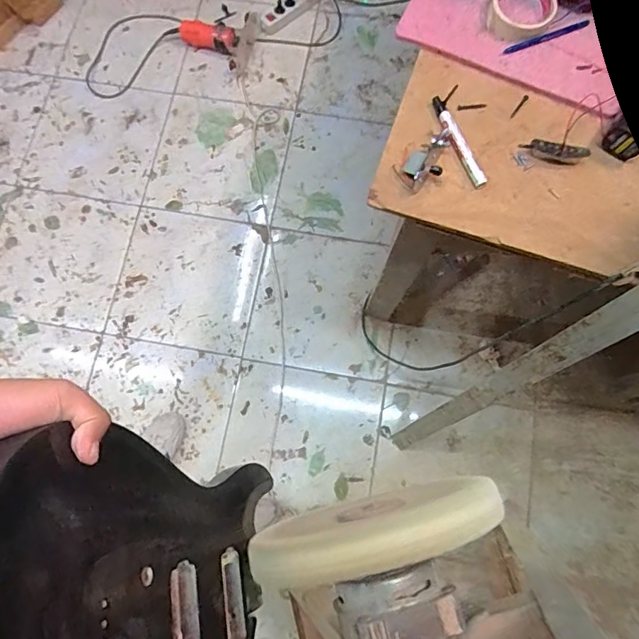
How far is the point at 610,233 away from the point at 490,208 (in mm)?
154

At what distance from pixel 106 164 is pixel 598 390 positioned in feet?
5.029

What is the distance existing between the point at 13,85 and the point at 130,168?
49.4cm

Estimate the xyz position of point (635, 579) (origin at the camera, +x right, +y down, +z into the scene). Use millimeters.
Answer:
(754, 621, 1126)

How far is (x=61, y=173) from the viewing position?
4.617 feet

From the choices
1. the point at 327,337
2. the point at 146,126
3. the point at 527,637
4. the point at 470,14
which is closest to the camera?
the point at 527,637

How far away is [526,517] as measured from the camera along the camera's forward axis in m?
1.147

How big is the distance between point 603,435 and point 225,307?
3.467ft

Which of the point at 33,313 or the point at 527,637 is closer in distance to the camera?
the point at 527,637

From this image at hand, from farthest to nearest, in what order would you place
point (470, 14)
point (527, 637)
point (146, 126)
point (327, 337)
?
point (146, 126), point (327, 337), point (470, 14), point (527, 637)

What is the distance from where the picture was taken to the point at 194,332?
129.9cm

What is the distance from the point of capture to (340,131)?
1430 millimetres

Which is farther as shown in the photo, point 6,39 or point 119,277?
point 6,39

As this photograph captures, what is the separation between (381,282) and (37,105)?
125.5cm

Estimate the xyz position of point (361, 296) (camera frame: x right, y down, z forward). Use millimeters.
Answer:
(117, -65, 1312)

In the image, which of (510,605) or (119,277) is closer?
(510,605)

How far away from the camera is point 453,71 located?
26.22 inches

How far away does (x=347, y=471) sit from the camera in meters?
1.207

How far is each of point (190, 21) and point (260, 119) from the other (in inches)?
15.56

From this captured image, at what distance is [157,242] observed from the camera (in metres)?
1.359

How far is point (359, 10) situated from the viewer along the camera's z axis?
1514 millimetres

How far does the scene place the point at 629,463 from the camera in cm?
119.7

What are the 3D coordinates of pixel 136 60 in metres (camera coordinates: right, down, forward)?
(-0.590, -0.833, 1.499)
